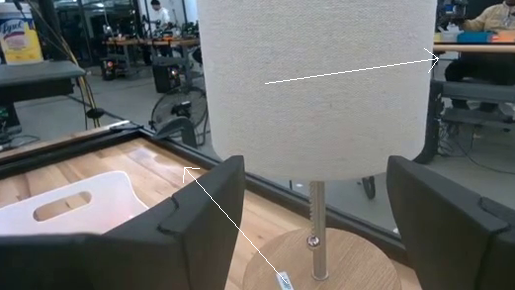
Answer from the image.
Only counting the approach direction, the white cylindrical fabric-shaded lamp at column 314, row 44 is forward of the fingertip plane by 84 mm.
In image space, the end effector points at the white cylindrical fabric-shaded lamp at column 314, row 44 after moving up.
